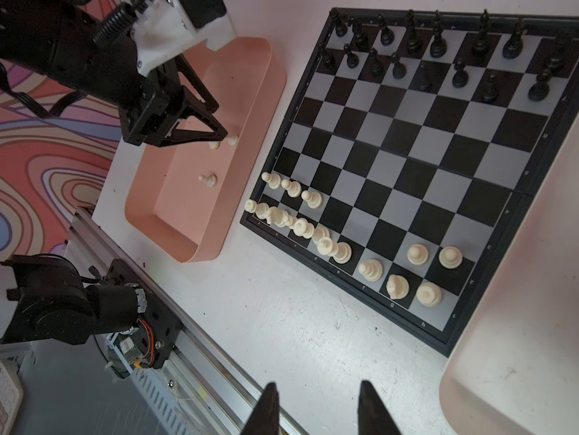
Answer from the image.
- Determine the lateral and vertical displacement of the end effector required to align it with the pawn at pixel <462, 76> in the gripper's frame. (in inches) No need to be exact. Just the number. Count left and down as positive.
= (-5, -4)
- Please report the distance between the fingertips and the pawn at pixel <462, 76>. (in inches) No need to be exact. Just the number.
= 10
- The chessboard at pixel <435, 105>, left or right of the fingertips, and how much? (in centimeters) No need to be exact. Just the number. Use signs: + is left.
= -11
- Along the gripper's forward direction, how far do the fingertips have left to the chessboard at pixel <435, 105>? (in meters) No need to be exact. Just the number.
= 0.20
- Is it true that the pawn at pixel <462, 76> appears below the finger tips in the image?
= no
